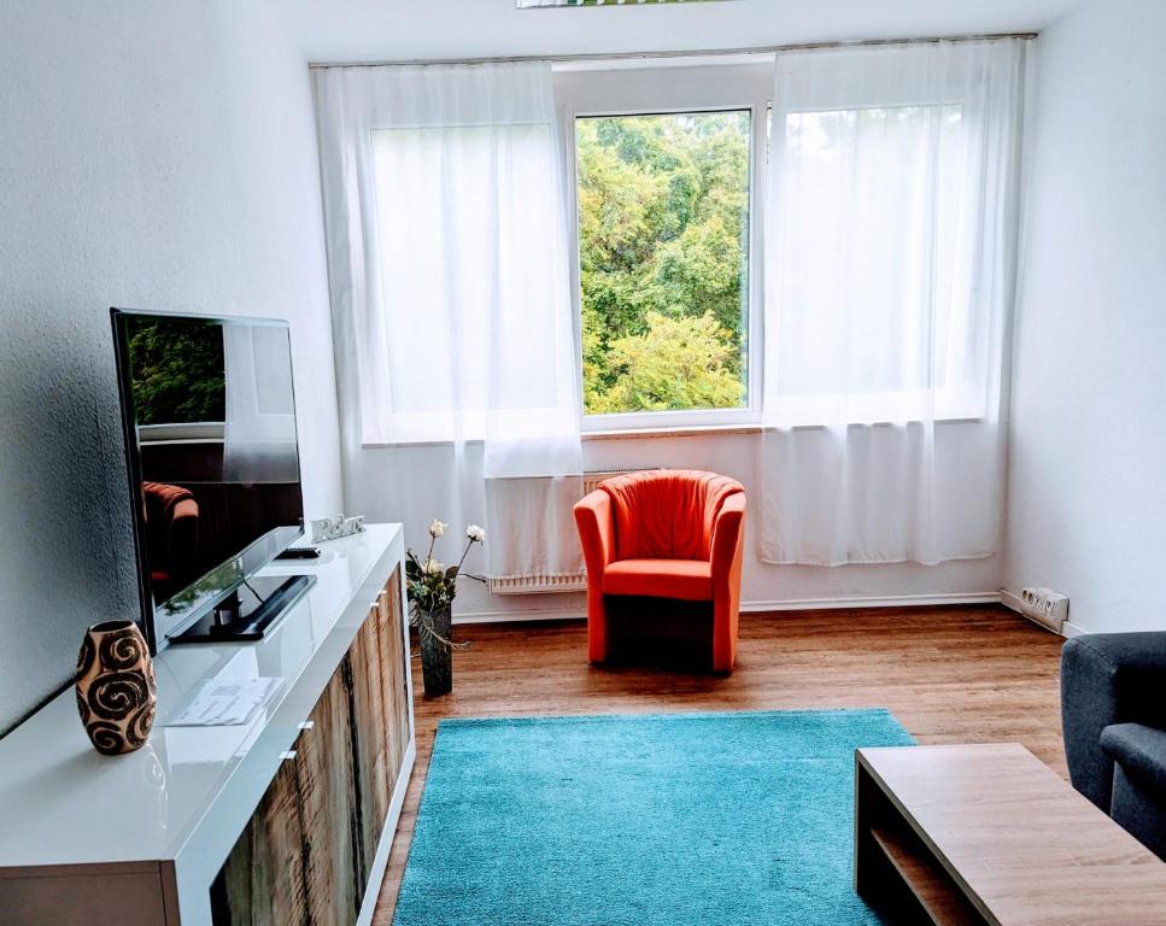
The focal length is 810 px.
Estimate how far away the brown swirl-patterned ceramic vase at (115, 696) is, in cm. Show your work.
Edges: (106, 621), (123, 754)
Physical size ≈ 19.4 cm
Size in the image = √((123 − 106)² + (754 − 621)²) = 134 px
Distance from the camera = focal length × physical size / size in the image = 810 × 19.4 / 134 = 117.3 cm
